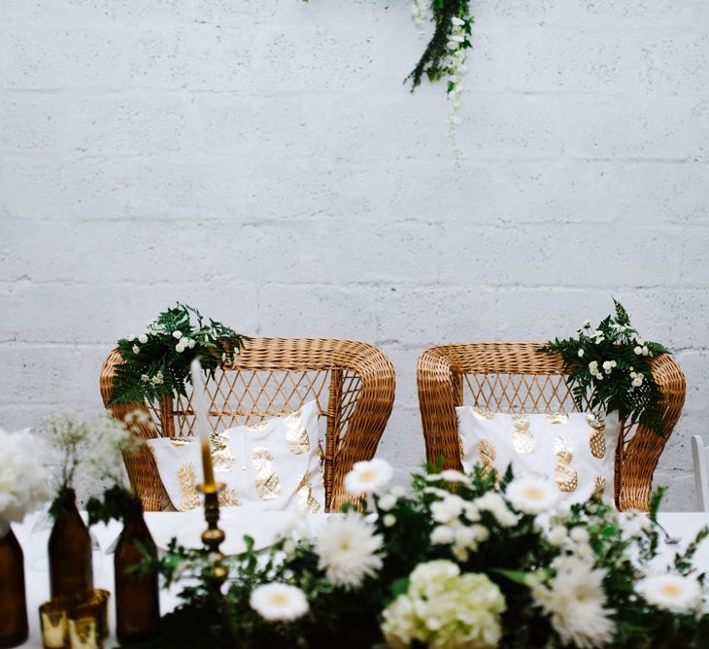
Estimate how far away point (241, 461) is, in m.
1.722
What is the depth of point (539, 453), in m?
1.734
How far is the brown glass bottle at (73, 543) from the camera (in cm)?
95.5
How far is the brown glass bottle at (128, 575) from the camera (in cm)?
93.8
